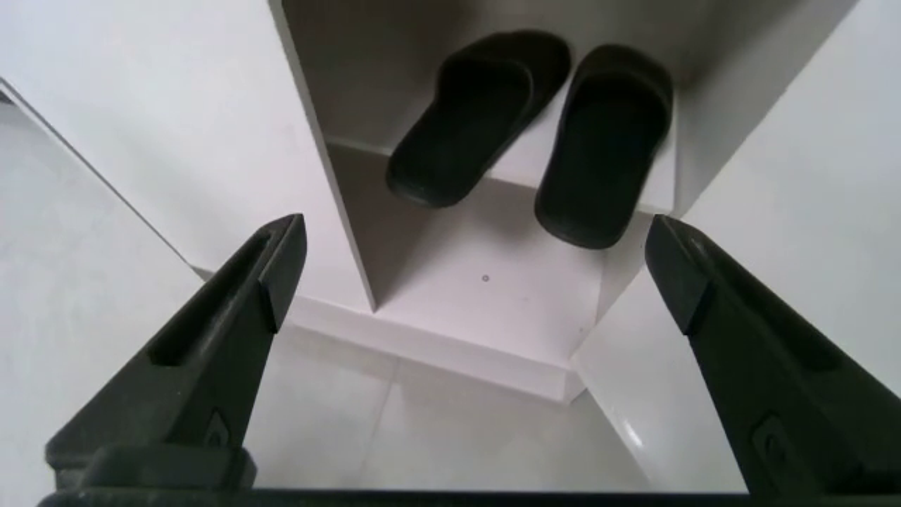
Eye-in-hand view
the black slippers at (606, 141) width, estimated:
8.4 cm
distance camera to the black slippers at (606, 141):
38.3 cm
